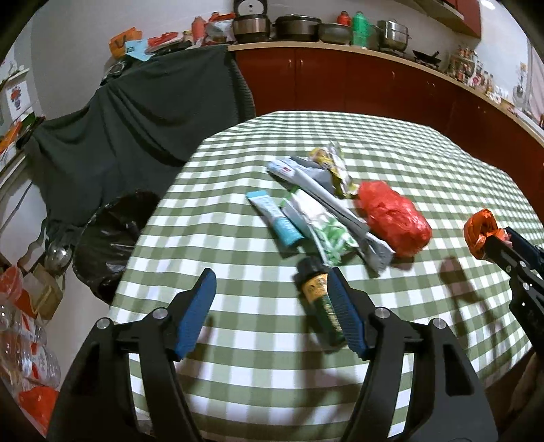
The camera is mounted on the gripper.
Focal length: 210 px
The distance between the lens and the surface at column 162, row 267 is 6.8 inches.
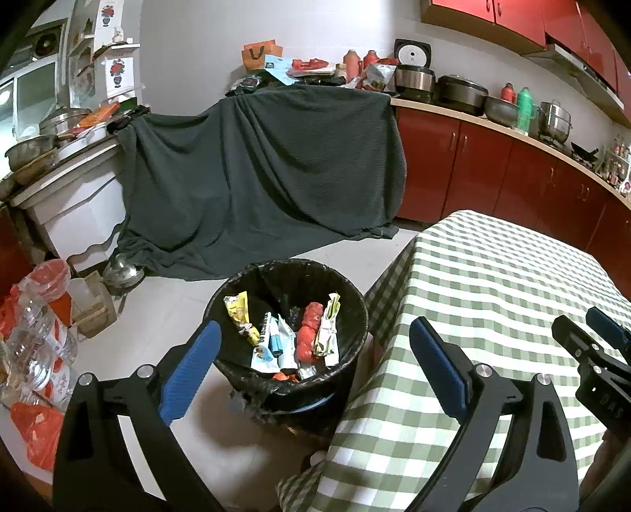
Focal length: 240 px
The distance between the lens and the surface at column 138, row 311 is 35.8 inches.
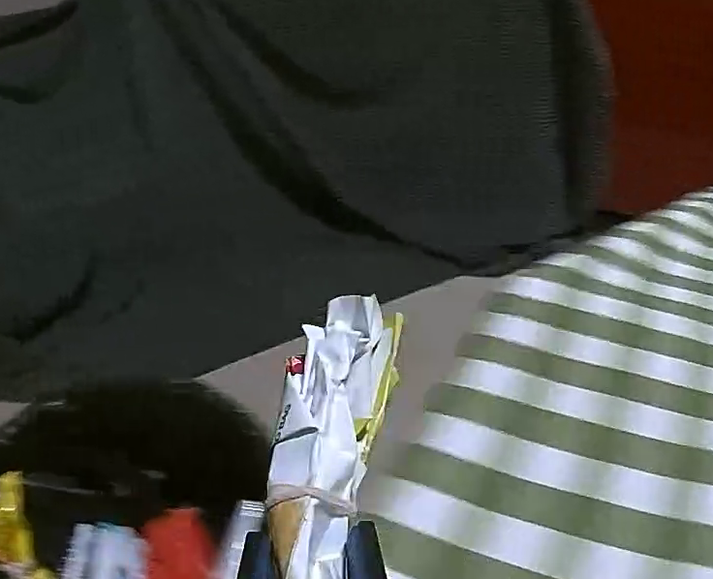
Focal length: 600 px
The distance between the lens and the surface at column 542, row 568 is 5.5 inches.
